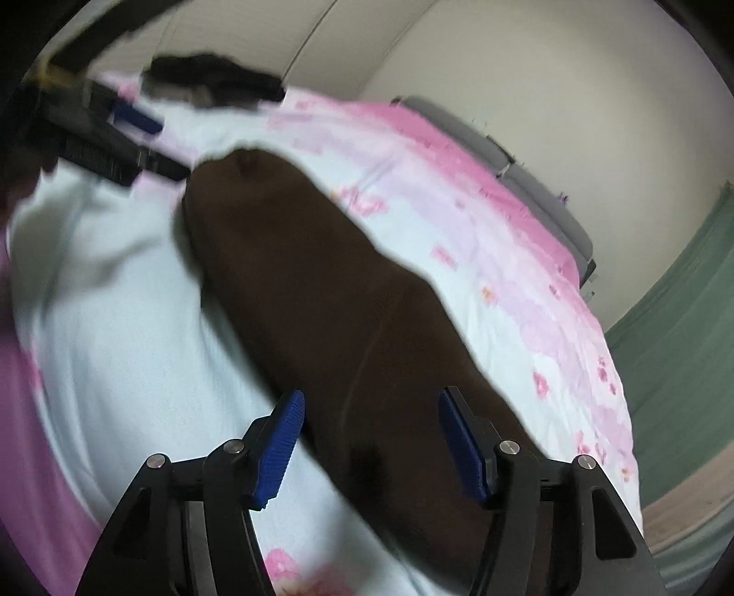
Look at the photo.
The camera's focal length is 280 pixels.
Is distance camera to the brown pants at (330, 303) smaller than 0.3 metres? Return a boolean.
true
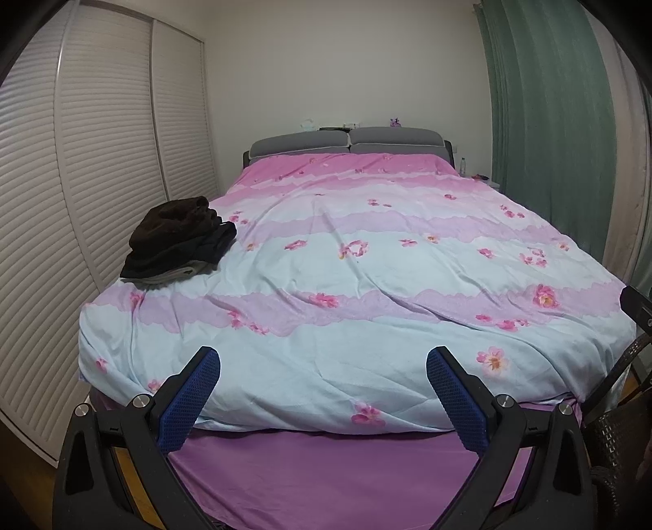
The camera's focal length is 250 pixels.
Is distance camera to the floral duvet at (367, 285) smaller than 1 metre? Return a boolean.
true
